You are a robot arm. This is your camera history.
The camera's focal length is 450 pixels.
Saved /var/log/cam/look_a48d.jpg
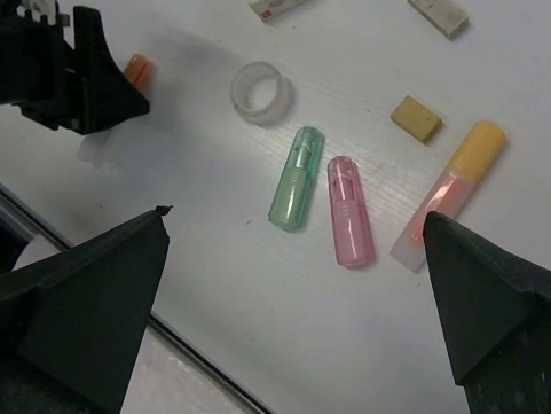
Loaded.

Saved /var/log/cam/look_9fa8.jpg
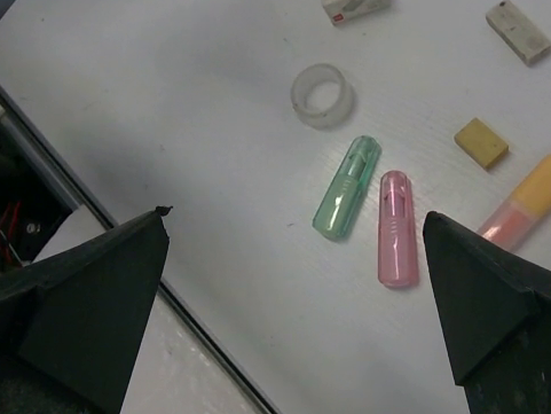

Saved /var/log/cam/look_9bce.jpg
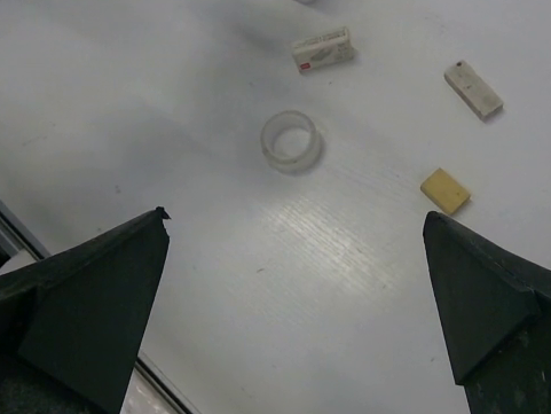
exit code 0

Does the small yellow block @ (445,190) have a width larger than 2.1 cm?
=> Yep.
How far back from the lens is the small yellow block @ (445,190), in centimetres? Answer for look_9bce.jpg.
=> About 34.5 cm.
